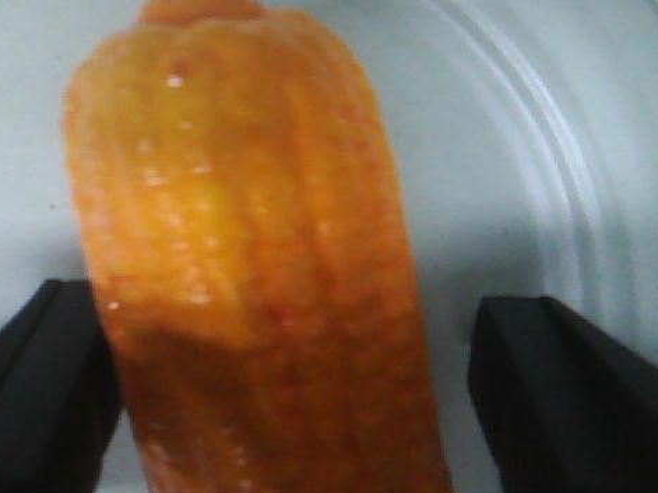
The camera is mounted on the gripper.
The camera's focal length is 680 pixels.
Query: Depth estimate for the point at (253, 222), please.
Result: 0.088 m.
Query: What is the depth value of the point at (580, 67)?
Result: 0.129 m.
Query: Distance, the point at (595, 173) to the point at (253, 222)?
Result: 0.077 m.
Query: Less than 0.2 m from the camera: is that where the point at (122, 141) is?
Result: Yes.
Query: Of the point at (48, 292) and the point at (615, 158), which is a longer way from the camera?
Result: The point at (615, 158).
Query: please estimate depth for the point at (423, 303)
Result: 0.135 m.
